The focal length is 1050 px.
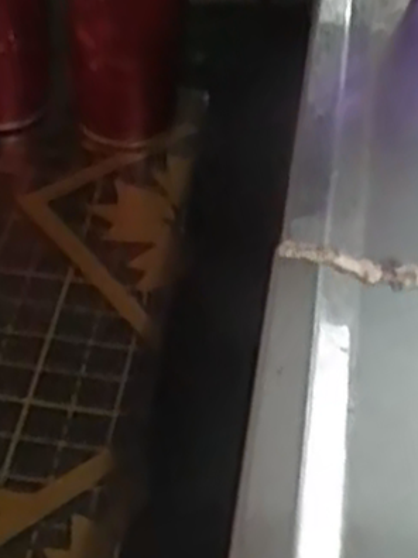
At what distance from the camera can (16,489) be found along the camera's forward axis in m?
0.577

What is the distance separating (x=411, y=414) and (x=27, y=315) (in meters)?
0.281

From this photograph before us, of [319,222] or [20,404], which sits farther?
[20,404]

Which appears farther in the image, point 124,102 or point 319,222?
point 124,102

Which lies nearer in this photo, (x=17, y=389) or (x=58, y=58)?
(x=17, y=389)

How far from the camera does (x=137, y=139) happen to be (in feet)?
2.609

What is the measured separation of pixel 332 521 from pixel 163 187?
0.376m

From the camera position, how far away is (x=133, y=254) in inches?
28.12

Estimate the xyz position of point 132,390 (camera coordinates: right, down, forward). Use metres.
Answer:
(-0.046, 0.066, 0.629)

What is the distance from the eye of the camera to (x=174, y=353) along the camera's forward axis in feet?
2.148

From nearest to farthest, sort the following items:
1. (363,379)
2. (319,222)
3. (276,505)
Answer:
(276,505)
(363,379)
(319,222)

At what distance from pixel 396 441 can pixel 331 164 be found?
0.633 ft

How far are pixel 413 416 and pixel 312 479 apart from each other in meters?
0.065

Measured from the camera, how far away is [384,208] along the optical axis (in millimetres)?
587

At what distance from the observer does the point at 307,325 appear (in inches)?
19.79

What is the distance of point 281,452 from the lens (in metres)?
0.441

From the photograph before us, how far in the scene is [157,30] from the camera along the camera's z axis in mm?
752

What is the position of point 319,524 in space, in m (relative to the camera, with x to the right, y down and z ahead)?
(0.044, 0.097, 0.418)

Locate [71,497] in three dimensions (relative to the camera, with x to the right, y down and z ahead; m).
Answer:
(-0.074, 0.118, 0.572)

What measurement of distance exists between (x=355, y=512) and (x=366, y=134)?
0.900ft

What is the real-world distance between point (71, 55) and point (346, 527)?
45.8 centimetres

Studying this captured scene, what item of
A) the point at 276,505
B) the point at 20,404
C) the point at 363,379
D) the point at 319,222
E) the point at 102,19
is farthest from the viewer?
the point at 102,19

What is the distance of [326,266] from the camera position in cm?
53.4
